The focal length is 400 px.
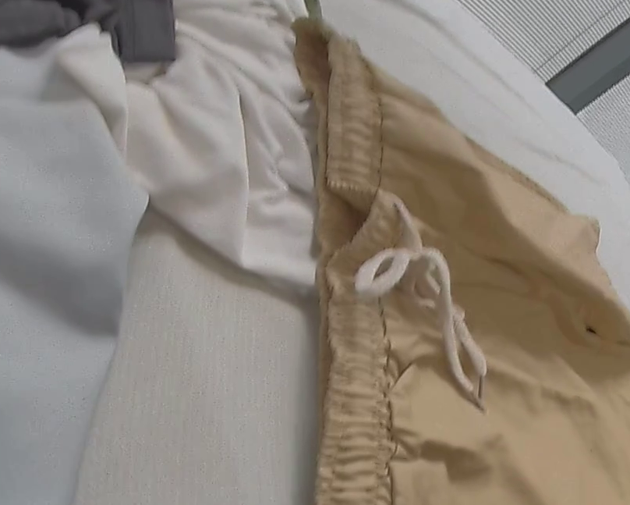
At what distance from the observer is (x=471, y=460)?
0.533ft

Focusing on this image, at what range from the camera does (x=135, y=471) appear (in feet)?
0.387

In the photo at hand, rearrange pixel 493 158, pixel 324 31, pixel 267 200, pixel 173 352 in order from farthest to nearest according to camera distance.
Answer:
1. pixel 493 158
2. pixel 324 31
3. pixel 267 200
4. pixel 173 352

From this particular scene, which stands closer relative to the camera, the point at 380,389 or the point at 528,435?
the point at 380,389

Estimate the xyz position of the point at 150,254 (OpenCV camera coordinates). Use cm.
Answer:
(-6.7, -0.1, 16.9)

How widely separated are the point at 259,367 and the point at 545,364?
0.211m

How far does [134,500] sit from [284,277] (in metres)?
0.109

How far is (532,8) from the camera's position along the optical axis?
1107 millimetres

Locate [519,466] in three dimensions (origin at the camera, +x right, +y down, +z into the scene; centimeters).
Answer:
(11.0, 11.5, 18.1)

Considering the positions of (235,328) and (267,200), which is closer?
(235,328)

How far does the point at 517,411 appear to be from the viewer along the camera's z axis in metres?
0.219

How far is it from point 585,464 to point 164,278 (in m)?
0.297

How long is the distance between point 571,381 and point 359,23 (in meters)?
0.416

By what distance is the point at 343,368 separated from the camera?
0.156m

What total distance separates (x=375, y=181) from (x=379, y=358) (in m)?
0.093

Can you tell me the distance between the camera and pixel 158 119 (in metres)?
0.169

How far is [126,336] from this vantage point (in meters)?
0.146

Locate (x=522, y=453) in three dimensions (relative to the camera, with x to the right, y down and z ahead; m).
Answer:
(0.119, 0.115, 0.196)

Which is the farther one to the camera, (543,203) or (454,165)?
(543,203)

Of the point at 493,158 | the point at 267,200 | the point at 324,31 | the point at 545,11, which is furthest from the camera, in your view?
the point at 545,11

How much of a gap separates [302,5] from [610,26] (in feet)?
4.588

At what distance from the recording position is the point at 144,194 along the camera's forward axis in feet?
0.512

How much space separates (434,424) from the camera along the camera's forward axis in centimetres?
16.1
